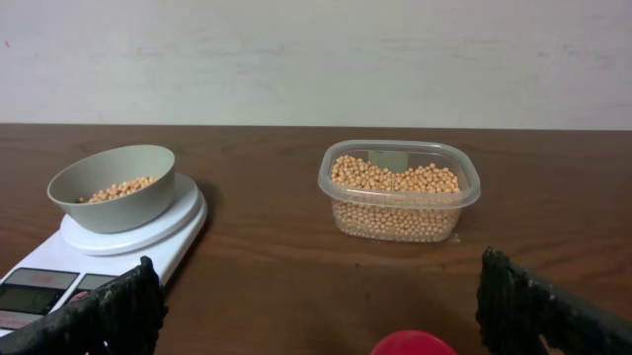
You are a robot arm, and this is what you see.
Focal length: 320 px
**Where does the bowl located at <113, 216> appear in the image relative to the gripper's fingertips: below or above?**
above

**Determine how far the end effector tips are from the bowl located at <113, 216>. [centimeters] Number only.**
27.0

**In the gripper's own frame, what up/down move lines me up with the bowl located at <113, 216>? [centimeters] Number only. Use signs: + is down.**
8.5

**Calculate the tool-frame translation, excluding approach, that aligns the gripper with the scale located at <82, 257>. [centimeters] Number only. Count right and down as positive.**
-23.0, 13.4

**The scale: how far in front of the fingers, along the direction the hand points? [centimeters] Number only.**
17.9

